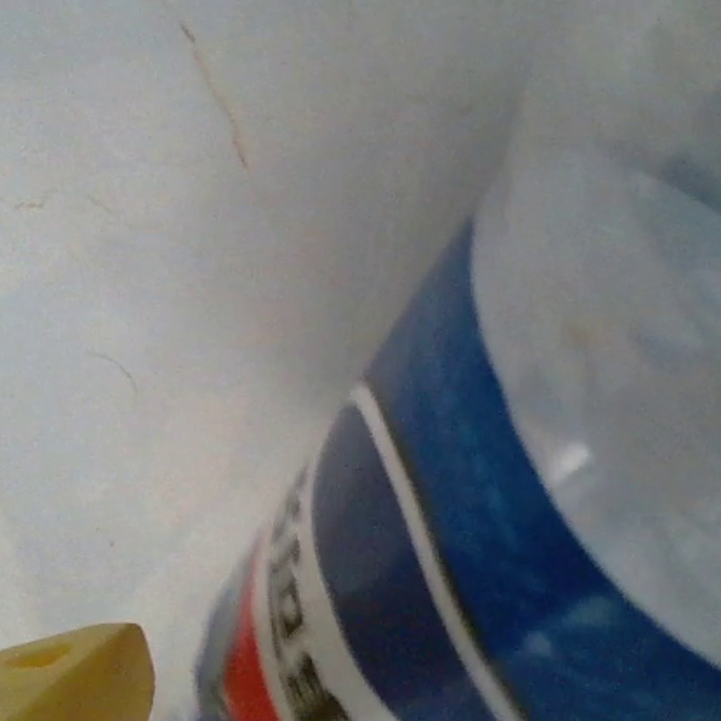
[INFO] finger alignment to the blue-labelled bottle at 464,641: right 0.001 metres / up 0.027 metres
[INFO] the blue-labelled bottle at 464,641 camera depth: 0.060 metres
